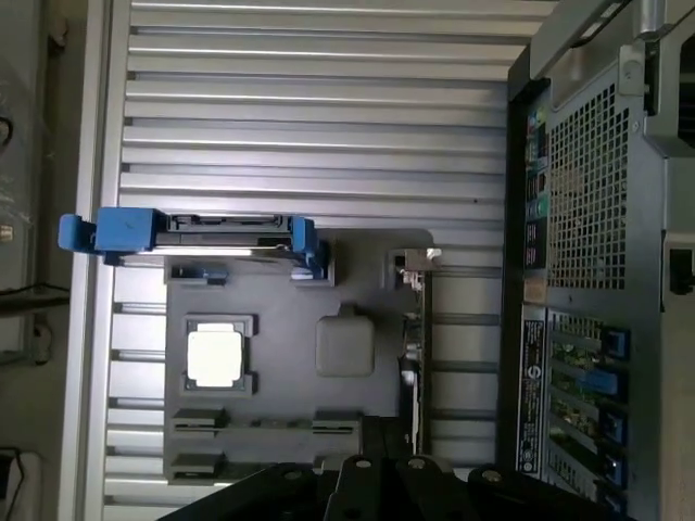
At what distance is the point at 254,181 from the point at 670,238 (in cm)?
28.9

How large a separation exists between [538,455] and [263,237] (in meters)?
0.28

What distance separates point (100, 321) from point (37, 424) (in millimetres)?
1145

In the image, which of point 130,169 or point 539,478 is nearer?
point 539,478

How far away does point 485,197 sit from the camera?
36.0 cm

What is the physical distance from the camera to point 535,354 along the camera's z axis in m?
0.33

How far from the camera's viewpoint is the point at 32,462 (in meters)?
1.18

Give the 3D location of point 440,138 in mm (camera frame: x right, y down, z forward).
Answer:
(80, -108, 363)

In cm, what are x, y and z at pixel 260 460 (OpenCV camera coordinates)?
(-7.0, 15.8, 34.5)

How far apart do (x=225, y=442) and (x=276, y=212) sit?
194 millimetres

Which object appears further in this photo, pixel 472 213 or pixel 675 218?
pixel 472 213

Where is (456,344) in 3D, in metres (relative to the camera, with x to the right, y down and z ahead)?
(0.092, 0.066, 0.355)

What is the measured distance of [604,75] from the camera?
0.23 m

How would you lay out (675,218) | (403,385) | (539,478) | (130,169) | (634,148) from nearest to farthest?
(675,218) < (634,148) < (403,385) < (539,478) < (130,169)

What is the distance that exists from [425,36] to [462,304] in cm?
23.2

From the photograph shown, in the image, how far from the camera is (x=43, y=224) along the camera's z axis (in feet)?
3.89

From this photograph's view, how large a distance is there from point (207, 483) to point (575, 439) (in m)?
0.27

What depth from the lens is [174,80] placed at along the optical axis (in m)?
0.37

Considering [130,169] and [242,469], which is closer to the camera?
[242,469]

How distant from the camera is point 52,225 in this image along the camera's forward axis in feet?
3.93

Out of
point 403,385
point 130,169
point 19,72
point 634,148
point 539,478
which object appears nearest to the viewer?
point 634,148

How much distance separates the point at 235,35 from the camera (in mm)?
367

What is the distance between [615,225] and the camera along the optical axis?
8.71 inches
